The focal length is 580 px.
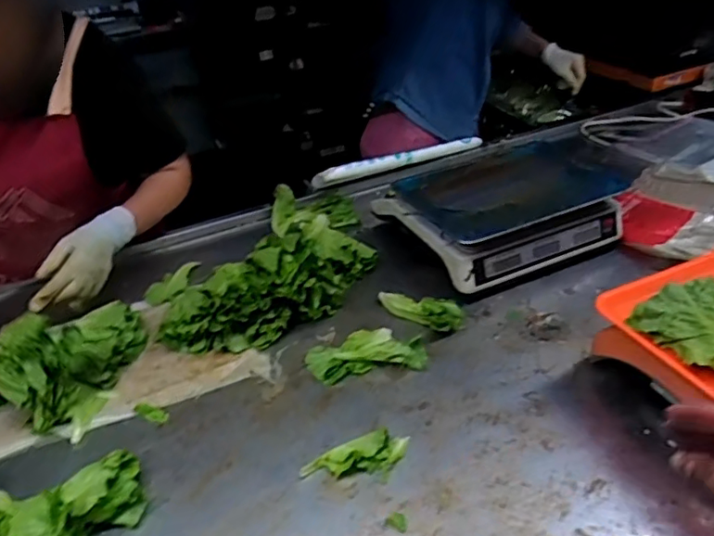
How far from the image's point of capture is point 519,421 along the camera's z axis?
69.8 cm

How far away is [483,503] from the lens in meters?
0.62

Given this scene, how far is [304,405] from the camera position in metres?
0.75

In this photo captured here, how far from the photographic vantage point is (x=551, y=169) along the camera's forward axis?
1.00 meters

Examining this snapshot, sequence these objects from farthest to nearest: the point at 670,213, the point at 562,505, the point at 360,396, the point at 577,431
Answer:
the point at 670,213 → the point at 360,396 → the point at 577,431 → the point at 562,505

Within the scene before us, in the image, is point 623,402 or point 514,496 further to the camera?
point 623,402

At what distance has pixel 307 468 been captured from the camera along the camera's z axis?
26.00 inches

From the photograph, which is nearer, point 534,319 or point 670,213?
point 534,319

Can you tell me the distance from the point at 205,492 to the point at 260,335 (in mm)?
248

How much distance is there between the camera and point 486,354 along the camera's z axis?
0.81m

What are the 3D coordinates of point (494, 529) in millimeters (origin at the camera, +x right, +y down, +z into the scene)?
(142, 268, 592)

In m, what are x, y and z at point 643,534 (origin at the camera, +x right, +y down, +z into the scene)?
(0.286, 0.267, 0.576)

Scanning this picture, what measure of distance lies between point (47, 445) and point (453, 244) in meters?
0.61

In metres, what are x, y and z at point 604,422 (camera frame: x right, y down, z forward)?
(0.296, 0.185, 0.689)

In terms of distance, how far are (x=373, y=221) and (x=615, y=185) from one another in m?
0.44

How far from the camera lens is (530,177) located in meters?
0.99

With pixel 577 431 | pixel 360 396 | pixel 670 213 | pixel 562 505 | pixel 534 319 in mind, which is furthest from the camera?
pixel 670 213

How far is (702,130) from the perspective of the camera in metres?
1.32

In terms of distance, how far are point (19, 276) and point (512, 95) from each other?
1.59 meters

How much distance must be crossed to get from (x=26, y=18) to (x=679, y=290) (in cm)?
93.1

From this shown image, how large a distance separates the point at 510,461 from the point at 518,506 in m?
0.05

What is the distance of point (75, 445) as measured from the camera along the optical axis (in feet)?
2.39

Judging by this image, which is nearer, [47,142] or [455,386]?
[455,386]
